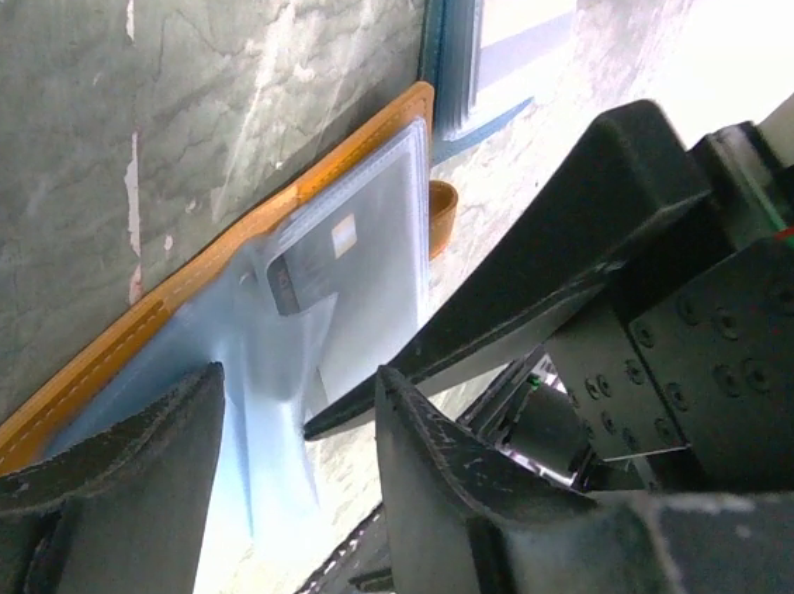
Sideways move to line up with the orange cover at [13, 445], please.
52 mm left
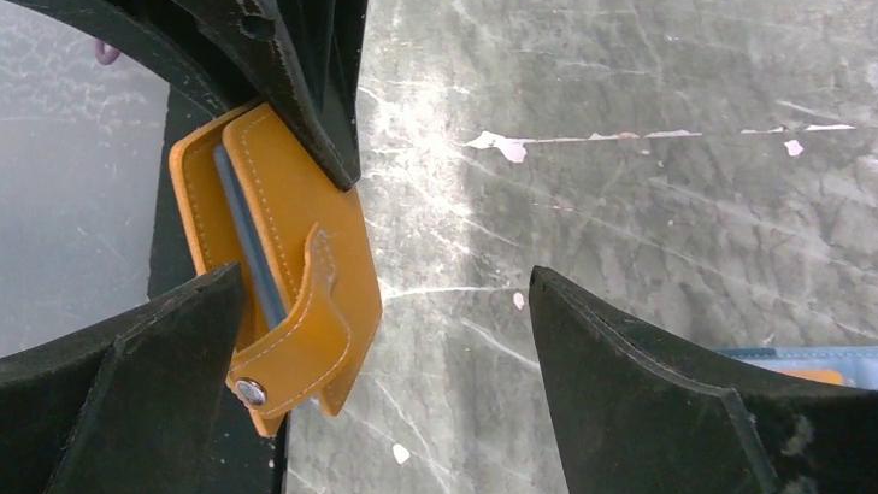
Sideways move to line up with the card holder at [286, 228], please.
28 mm left
